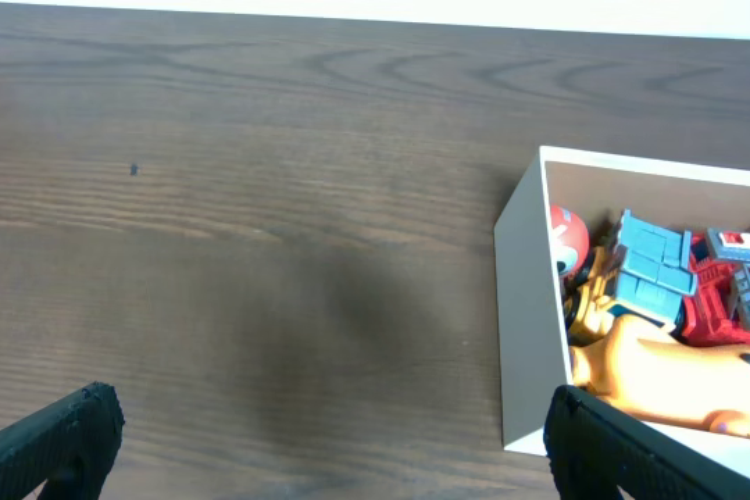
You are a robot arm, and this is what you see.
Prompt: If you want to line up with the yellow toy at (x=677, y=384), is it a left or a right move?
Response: In this image, the yellow toy at (x=677, y=384) sits on the gripper's right.

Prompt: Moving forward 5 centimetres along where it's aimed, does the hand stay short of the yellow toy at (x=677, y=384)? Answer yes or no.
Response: yes

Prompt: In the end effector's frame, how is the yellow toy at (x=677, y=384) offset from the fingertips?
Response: Measured from the fingertips in the gripper's frame, the yellow toy at (x=677, y=384) lies 19.0 centimetres right, 9.9 centimetres down and 11.6 centimetres forward.

